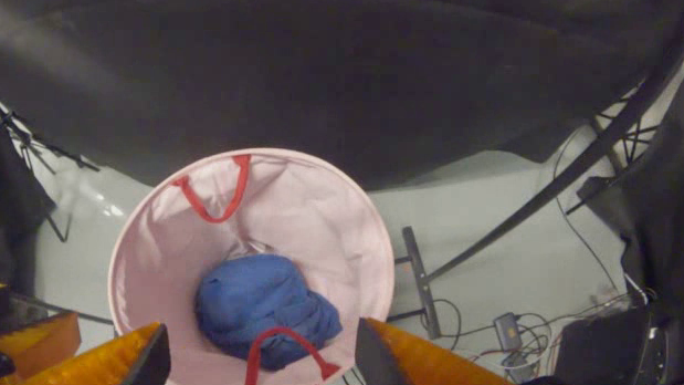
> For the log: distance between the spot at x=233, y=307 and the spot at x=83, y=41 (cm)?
~62.0 centimetres
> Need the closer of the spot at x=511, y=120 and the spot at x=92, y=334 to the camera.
the spot at x=511, y=120
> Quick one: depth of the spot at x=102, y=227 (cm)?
~93.4 centimetres
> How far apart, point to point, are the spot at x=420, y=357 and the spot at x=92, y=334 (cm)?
~112.0 centimetres
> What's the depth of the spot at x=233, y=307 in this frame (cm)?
~62.9 centimetres
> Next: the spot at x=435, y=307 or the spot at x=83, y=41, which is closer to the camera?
the spot at x=83, y=41
